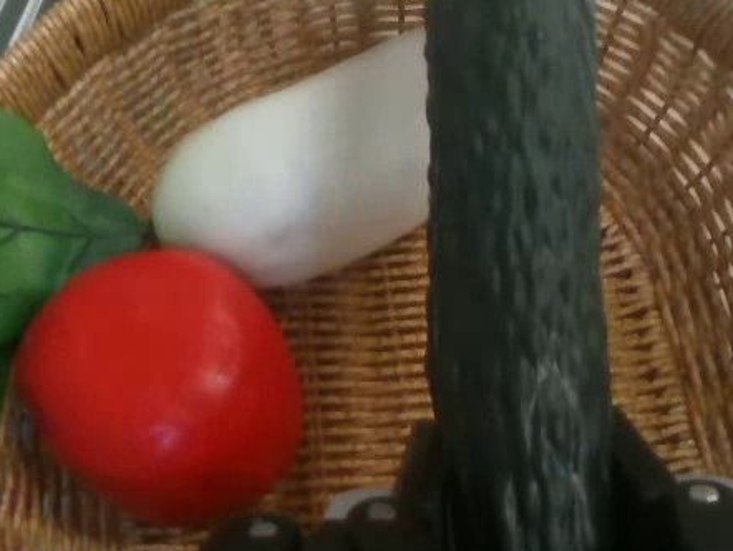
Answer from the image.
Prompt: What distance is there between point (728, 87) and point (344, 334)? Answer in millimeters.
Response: Roughly 133 millimetres in a straight line.

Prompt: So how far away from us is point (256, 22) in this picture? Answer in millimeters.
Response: Roughly 329 millimetres.

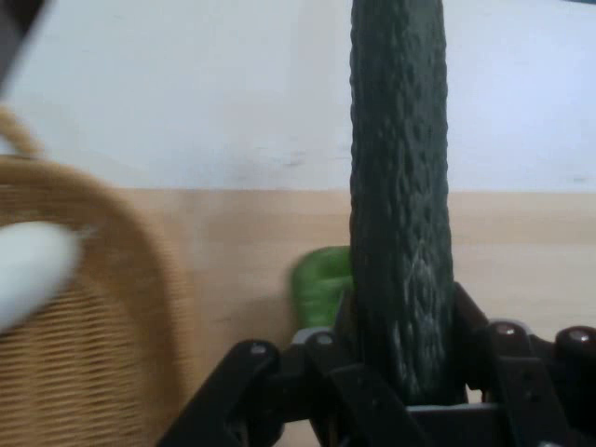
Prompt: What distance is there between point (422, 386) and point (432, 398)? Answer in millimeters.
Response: Roughly 4 millimetres in a straight line.

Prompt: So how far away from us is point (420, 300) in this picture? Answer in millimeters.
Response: Roughly 143 millimetres.

